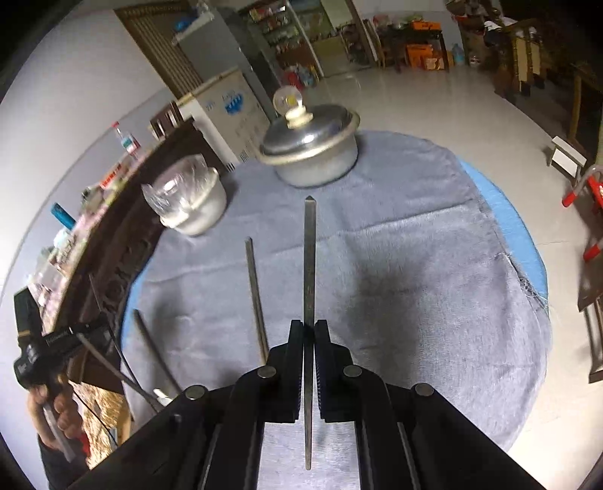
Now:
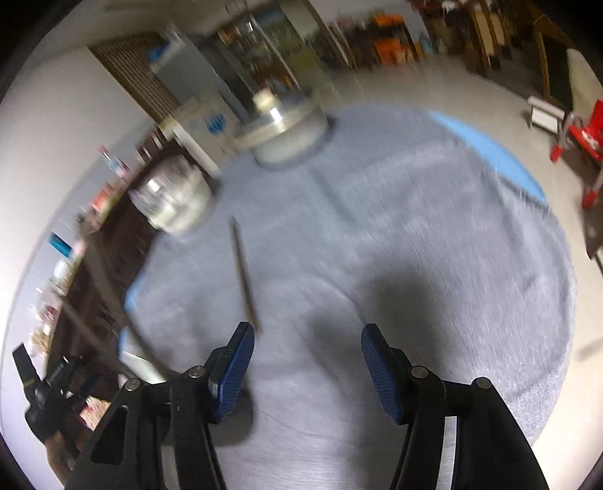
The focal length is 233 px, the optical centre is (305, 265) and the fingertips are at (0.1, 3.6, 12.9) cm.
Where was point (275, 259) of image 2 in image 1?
[289, 298]
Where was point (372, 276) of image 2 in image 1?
[376, 341]
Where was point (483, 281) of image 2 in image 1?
[467, 364]
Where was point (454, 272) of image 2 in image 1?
[447, 351]
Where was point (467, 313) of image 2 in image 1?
[447, 388]
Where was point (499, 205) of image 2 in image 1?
[503, 293]
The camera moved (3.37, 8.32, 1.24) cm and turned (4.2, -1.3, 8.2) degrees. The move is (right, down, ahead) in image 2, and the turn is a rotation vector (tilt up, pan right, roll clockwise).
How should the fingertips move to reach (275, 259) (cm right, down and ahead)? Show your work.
Match in image 1: (289, 298)
Lens distortion: small
With the camera's turn undone = (289, 298) rotated by (-4.2, 1.3, -8.2) degrees = (300, 317)
Shift in y = 317 - 259 = 58 px
Pixels from centre = 317 - 265 = 52 px
Depth = (focal length · move down - pixels from centre · move ahead) / shift = (233 · 8.32 - 52 · 1.24) / 58 = (1938.56 - 64.48) / 58 = 1874.08 / 58 = 32.3 cm
Right of the camera = (x - centre x) · depth / focal length = (275 - 305) · 32.3 / 233 = -4.2 cm
Down from the camera = (y - centre y) · depth / focal length = (259 - 265) · 32.3 / 233 = -0.8 cm
Offset = (right, down, depth) - fingertips = (-4.2, -0.8, 32.3) - (0.1, 3.6, 12.9) = (-4.3, -4.4, 19.4) cm
Between the fingers? no
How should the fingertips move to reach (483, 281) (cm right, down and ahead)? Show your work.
Match in image 1: (467, 364)
Lens distortion: too large to triangulate
Estimated depth ≈ 17.6 cm
Right of the camera ≈ 17.2 cm
Down from the camera ≈ 1.5 cm
Offset = (right, down, depth) - fingertips = (17.2, 1.5, 17.6) - (0.1, 3.6, 12.9) = (17.1, -2.1, 4.7) cm
Between the fingers? no
